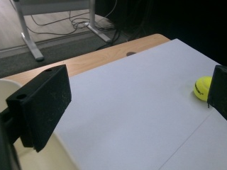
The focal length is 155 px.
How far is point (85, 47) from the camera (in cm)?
176.0
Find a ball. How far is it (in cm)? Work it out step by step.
Pixel: (202, 87)
Edge pixels: (199, 98), (204, 76)
Size in pixels = √((204 - 199)² + (98 - 76)²) = 23 px
Real size ≈ 6.0 cm
Depth = focal length × real size / size in pixels = 155 × 6.0 / 23 = 40.4 cm
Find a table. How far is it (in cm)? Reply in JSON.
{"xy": [140, 88], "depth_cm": 42.1}
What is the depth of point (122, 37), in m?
2.048
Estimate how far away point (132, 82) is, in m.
0.431
